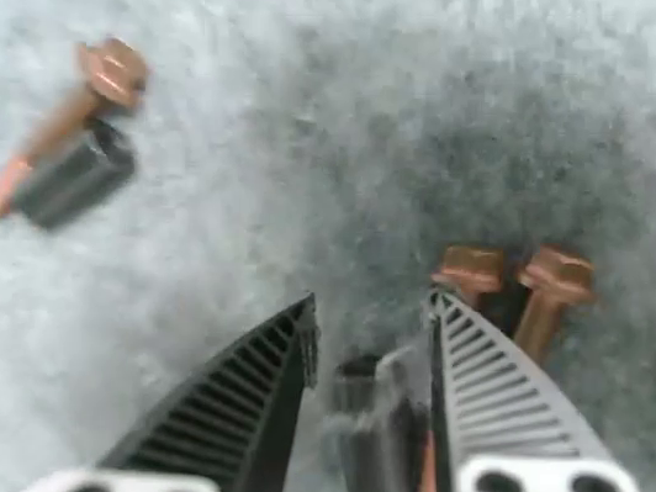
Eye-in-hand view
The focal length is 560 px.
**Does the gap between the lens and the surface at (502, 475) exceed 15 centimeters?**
no

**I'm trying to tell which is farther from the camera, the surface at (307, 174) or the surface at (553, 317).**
the surface at (307, 174)

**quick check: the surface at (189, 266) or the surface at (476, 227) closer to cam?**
the surface at (476, 227)

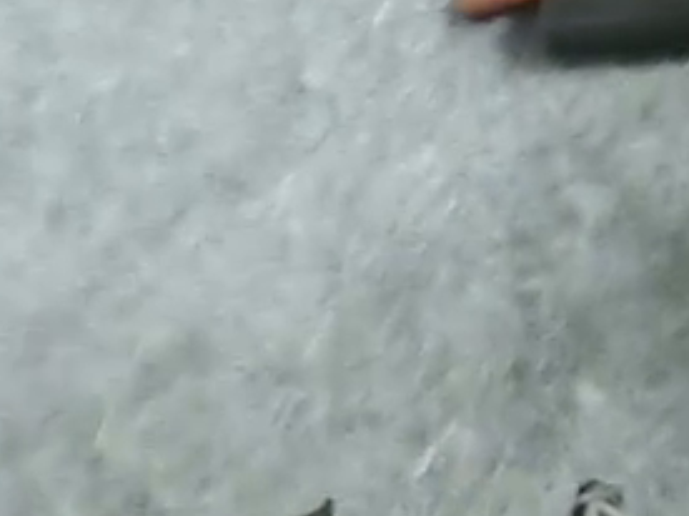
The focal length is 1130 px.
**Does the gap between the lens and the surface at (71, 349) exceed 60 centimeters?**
no

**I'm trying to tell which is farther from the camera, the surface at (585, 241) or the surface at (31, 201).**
the surface at (31, 201)

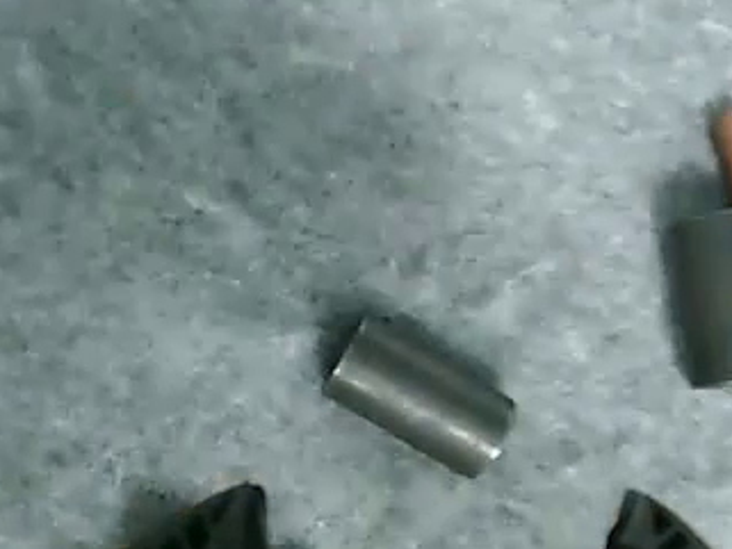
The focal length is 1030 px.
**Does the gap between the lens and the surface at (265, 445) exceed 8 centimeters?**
yes

